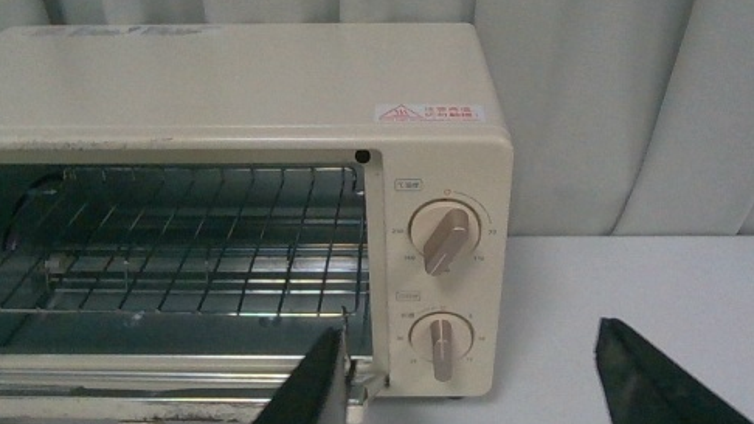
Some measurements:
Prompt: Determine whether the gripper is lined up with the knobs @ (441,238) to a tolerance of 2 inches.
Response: Nope.

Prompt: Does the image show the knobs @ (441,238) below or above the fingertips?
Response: The knobs @ (441,238) appears above the fingertips in the image.

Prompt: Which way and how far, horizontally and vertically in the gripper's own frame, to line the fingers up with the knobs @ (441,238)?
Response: It's 1.5 centimetres to the right and 10.2 centimetres down in the gripper's frame.

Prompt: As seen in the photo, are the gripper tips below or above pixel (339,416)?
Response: The gripper tips appear above pixel (339,416) in the photo.

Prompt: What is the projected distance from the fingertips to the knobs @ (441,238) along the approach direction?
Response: The knobs @ (441,238) is 18.1 centimetres ahead.

